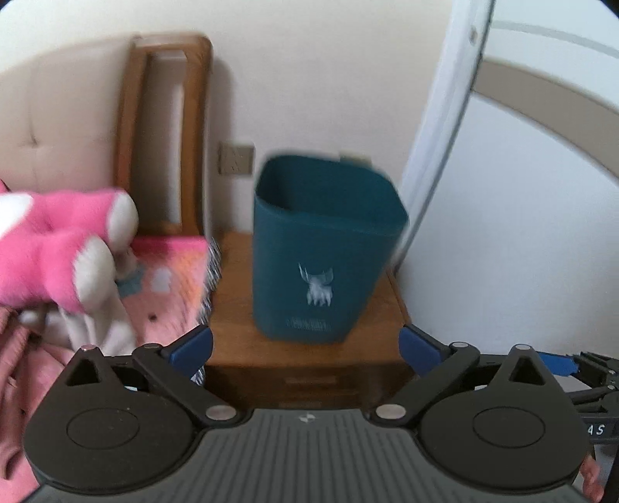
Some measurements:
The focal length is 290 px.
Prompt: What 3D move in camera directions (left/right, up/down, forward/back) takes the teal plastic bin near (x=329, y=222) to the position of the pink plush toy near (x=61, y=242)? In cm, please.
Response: Left by 40.4 centimetres, then down by 1.5 centimetres, then back by 0.6 centimetres.

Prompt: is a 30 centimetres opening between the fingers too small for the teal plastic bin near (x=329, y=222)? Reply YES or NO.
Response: NO.

